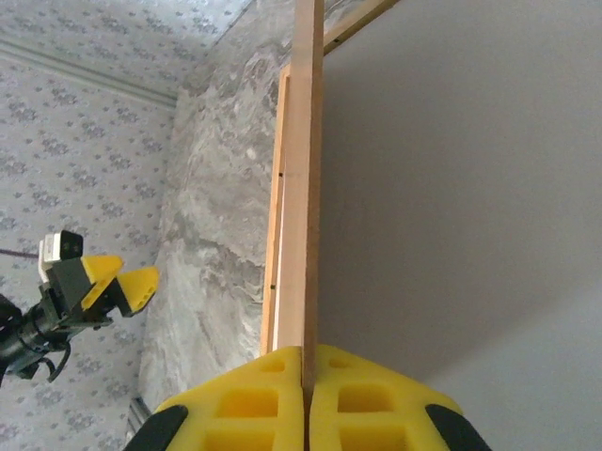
[request] Please tell me the depth of point (x=122, y=60) as seen from the camera.
[reply] That's 0.787 m.
[request] Measure how far point (x=162, y=264) and point (x=33, y=392) are from each other.
[reply] approx 0.359 m
[request] Let me know the depth of point (x=484, y=436).
[reply] Estimated at 0.194 m.
[request] Less than 0.6 m from the camera: is that where point (x=162, y=264) is?
[reply] no
[request] I need to know which of point (x=224, y=364) and point (x=29, y=157) is farther from the camera.
[reply] Point (x=29, y=157) is more distant.
[request] Which has the larger depth value, point (x=570, y=179) or point (x=33, y=392)?
[reply] Point (x=33, y=392) is more distant.
[request] Measure point (x=484, y=436) to point (x=224, y=364), straight line.
[reply] 0.347 m or so.
[request] Give the 3D distance separating point (x=570, y=179) and point (x=122, y=60).
[reply] Best guess: 0.867 m.
